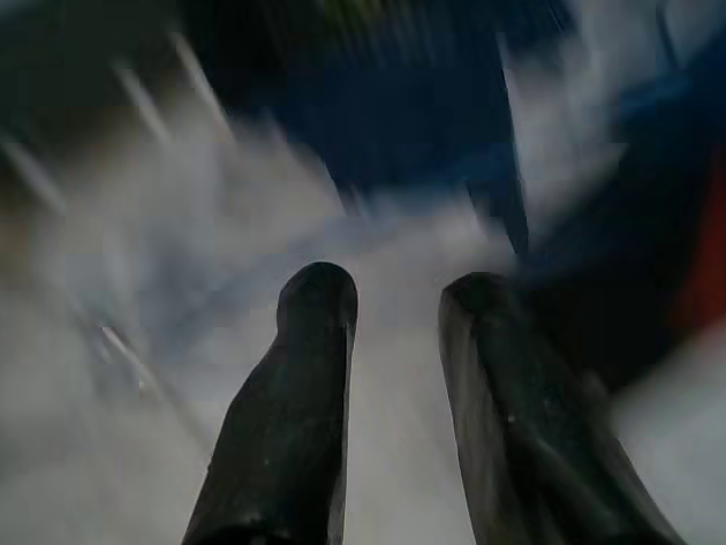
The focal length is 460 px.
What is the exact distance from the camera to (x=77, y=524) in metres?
0.823

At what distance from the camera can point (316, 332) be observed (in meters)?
0.071

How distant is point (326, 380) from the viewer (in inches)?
2.46

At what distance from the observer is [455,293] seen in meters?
0.092

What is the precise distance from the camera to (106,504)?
815 millimetres

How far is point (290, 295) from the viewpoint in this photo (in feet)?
0.267

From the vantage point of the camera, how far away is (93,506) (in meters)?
0.817

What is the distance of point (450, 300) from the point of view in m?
0.093

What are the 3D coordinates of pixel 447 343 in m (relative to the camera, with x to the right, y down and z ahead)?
(0.016, 0.014, 0.091)

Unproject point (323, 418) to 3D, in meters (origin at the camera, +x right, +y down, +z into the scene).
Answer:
(-0.005, 0.019, 0.059)

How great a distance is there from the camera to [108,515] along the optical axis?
81.7 centimetres
